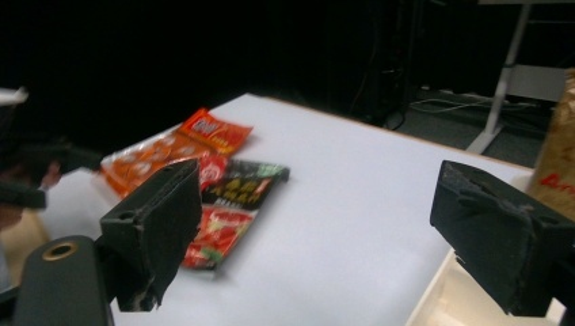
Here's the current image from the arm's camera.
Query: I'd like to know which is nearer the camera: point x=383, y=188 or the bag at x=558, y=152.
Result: The bag at x=558, y=152, by the look of it.
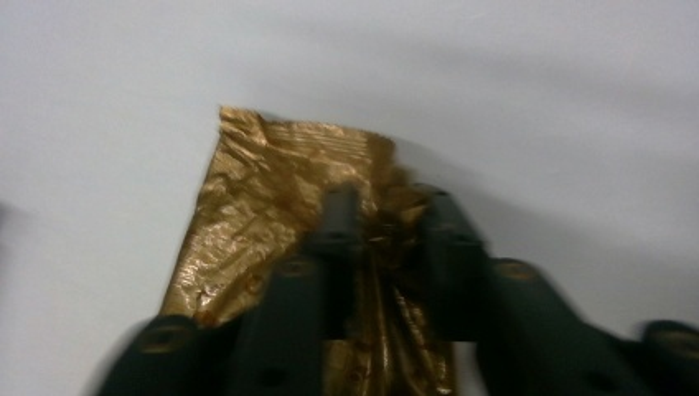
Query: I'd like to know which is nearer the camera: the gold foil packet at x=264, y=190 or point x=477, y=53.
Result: The gold foil packet at x=264, y=190, by the look of it.
